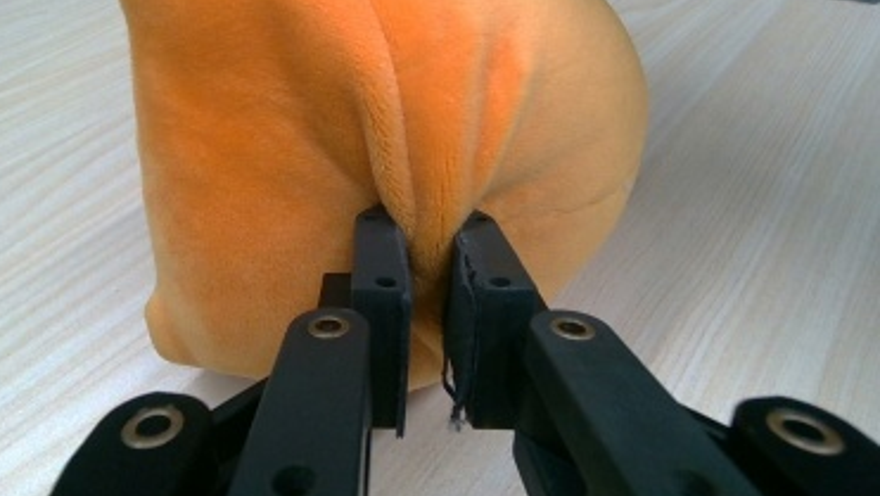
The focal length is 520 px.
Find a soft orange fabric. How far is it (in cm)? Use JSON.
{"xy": [404, 74], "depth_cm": 8.8}
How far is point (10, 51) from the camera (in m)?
0.258
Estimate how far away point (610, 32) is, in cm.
11.3
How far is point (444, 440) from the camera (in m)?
0.145
